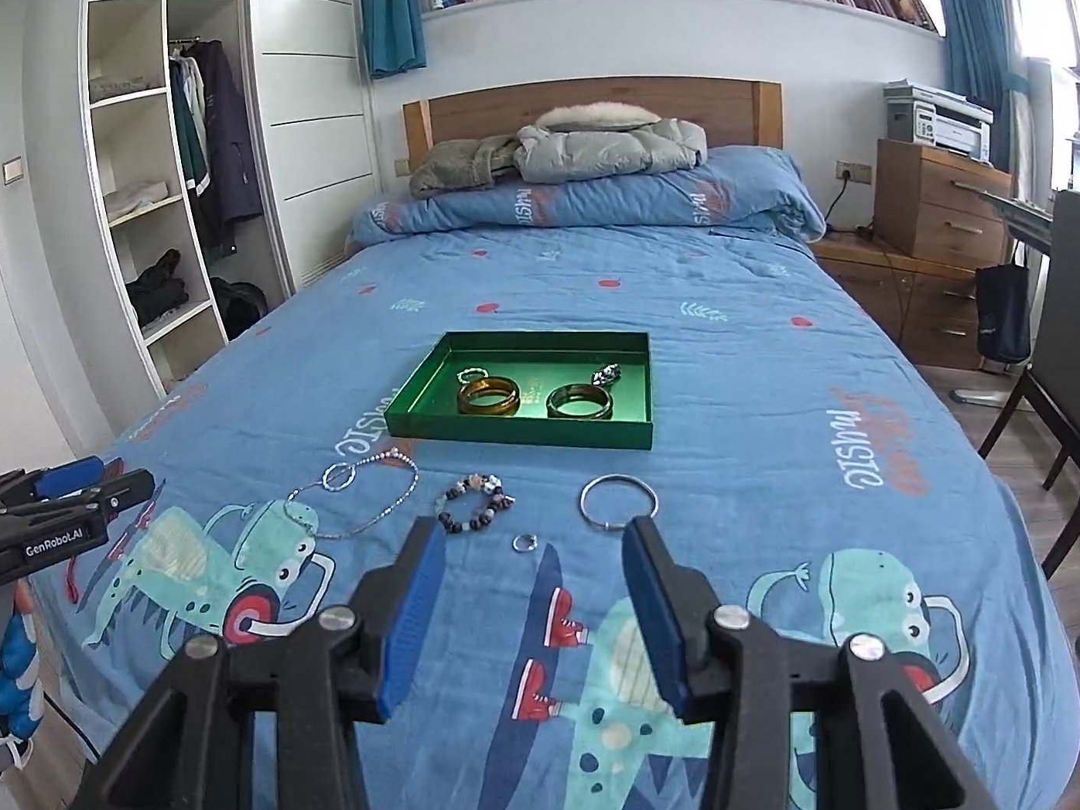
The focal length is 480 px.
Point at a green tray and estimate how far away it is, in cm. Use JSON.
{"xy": [518, 428], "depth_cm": 49.7}
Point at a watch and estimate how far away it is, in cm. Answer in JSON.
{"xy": [607, 373], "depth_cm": 59.1}
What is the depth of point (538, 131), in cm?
138.5
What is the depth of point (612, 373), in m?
0.59
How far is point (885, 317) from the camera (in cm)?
137.5
